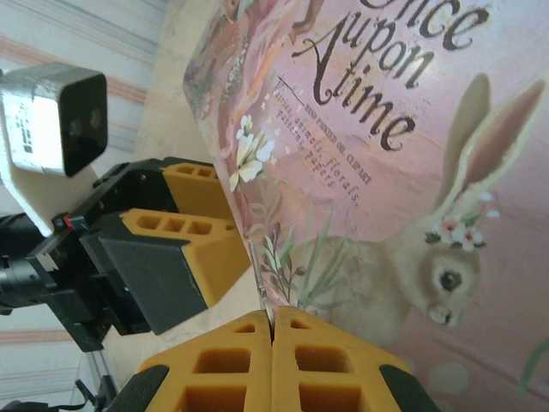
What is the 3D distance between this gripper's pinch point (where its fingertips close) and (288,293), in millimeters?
20

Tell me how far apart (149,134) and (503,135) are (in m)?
0.605

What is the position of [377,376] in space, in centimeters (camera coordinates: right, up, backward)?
(1.9, -3.1, -6.1)

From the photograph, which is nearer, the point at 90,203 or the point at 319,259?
the point at 319,259

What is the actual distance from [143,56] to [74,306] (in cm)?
69.8

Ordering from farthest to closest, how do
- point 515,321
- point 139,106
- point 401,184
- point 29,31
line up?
1. point 139,106
2. point 29,31
3. point 401,184
4. point 515,321

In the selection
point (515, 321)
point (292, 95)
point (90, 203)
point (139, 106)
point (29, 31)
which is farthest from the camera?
point (139, 106)

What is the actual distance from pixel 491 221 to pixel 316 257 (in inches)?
1.97

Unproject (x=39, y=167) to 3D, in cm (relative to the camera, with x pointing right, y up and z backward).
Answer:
(-10.4, 1.6, -15.0)

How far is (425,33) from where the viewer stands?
89 mm

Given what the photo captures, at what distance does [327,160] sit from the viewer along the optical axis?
0.361ft

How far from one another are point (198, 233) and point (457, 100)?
0.388ft

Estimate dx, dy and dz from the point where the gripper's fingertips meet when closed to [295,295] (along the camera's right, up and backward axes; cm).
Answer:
(0.7, 0.4, -1.6)

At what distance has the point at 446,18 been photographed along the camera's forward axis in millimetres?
86

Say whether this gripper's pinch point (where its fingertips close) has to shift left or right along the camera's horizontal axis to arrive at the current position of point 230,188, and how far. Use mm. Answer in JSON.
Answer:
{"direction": "left", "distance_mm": 20}

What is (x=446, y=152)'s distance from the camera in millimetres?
76

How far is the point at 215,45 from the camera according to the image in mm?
203

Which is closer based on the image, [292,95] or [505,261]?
[505,261]

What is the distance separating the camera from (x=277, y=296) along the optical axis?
4.61 inches

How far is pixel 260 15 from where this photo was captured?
0.537 ft

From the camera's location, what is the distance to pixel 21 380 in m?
0.667

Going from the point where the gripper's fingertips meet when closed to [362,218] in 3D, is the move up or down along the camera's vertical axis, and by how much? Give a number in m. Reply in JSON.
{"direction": "up", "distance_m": 0.030}

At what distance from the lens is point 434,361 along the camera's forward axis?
0.071 metres

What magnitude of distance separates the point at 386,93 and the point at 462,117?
2.5 centimetres

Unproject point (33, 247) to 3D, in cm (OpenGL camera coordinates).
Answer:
(-12.4, -2.3, -17.4)

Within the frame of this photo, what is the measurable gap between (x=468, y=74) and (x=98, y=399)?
0.625m
